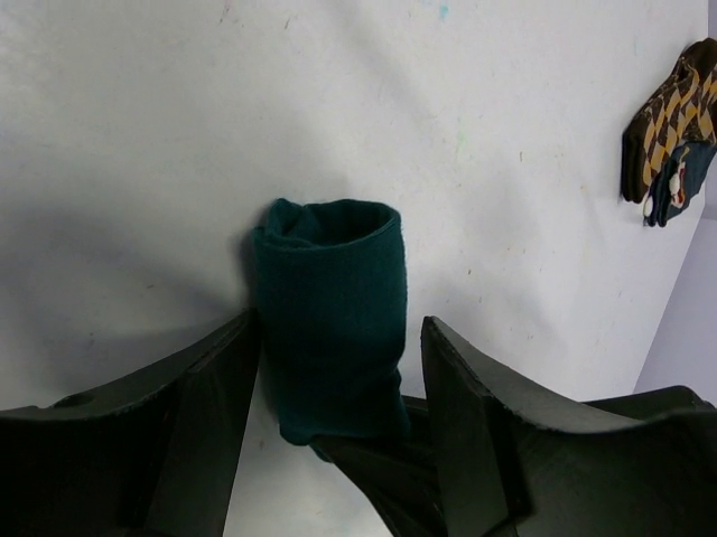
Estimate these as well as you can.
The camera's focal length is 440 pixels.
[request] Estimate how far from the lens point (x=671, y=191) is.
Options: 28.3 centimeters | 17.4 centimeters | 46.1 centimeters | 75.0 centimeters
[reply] 46.1 centimeters
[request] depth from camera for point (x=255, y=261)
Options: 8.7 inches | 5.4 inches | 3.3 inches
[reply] 5.4 inches
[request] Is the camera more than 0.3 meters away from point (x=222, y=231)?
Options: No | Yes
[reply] No
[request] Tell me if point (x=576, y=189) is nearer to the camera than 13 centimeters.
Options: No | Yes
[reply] No
